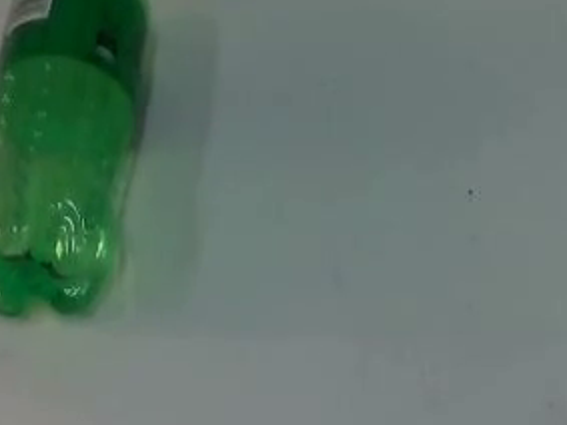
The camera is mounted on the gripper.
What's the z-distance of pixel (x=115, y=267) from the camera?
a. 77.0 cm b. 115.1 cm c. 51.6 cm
c. 51.6 cm
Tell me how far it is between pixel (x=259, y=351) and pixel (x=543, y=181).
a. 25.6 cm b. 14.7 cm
b. 14.7 cm
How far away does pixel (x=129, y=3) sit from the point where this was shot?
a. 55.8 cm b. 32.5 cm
a. 55.8 cm
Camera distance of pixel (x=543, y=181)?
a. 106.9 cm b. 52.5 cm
b. 52.5 cm
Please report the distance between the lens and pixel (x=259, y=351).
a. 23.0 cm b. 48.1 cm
b. 48.1 cm
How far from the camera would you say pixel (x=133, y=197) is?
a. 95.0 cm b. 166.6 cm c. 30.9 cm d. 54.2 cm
d. 54.2 cm
